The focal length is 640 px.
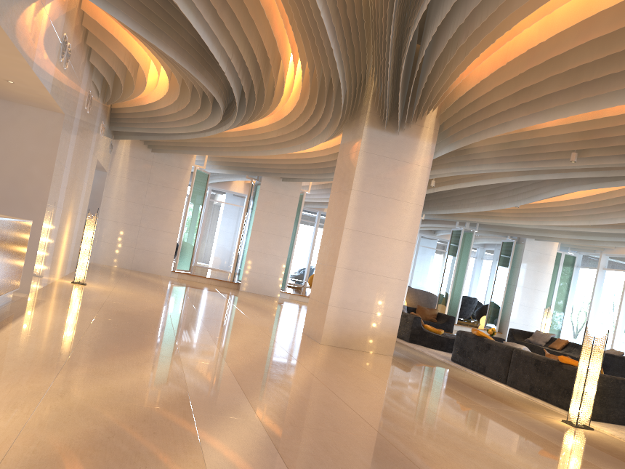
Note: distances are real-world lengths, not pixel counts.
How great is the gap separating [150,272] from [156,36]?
38.8 ft

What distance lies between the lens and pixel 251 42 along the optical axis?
8.17 meters

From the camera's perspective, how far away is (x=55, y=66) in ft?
25.9

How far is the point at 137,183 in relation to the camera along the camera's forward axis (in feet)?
62.2

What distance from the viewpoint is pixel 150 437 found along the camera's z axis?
12.5 feet

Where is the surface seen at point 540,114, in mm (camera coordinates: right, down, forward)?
(2861, -1501, 8191)

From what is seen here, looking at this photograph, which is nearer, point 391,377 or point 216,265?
point 391,377

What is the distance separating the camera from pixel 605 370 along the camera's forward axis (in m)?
13.8

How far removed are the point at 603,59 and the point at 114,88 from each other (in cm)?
1041

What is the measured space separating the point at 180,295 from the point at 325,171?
5.24 m

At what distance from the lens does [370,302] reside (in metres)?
10.3

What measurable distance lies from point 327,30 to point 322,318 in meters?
5.09

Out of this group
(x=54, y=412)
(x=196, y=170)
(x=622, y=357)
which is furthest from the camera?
(x=196, y=170)

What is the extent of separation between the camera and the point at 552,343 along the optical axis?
16.3 metres

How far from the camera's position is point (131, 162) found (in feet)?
62.1

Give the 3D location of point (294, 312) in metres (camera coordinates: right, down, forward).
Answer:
(-0.43, 1.87, 15.42)

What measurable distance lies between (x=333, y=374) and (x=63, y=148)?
5.41 m

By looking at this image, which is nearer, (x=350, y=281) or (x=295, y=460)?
(x=295, y=460)

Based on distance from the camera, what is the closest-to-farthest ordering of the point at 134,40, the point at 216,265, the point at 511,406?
the point at 511,406 → the point at 134,40 → the point at 216,265

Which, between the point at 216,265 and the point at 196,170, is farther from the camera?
the point at 216,265

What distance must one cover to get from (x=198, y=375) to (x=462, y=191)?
12691 millimetres

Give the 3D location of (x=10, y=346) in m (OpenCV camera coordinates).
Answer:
(-2.61, 0.97, 5.52)

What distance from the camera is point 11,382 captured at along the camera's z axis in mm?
4392
